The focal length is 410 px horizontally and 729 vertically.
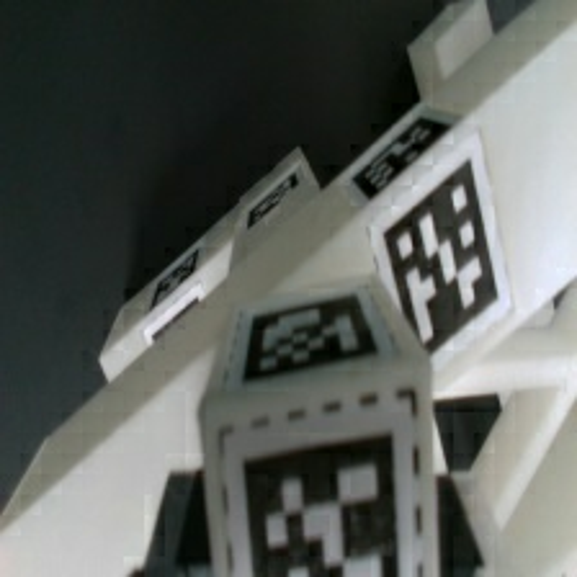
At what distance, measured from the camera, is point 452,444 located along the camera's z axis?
20.5 cm

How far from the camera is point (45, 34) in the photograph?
6.57 inches

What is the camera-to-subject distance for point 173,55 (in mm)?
172

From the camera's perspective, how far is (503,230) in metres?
0.10

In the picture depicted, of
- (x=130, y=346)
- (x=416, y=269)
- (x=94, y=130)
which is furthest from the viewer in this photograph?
(x=94, y=130)

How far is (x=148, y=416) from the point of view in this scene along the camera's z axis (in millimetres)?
105

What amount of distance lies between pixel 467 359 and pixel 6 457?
205mm

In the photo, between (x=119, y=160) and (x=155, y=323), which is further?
(x=119, y=160)

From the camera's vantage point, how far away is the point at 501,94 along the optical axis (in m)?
0.09

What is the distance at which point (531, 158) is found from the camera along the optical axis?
0.10 m

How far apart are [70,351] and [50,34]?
0.08m

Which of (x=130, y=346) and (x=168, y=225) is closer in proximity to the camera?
(x=130, y=346)

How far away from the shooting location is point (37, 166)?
17.5 centimetres

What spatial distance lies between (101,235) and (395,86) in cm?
13.6

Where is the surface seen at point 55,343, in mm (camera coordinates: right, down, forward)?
(-109, 15, 187)

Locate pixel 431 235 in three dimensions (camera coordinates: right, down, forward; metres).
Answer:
(0.033, -0.006, 0.097)

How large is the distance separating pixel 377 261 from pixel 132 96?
12.3 centimetres

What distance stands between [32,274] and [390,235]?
0.16 m

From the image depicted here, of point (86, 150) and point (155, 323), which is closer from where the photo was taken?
point (155, 323)

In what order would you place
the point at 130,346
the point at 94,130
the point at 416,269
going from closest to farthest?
the point at 416,269 < the point at 130,346 < the point at 94,130

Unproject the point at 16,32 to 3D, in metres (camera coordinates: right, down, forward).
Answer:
(-0.113, -0.058, 0.166)

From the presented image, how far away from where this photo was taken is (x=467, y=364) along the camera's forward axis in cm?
10.2

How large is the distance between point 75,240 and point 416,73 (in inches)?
5.98
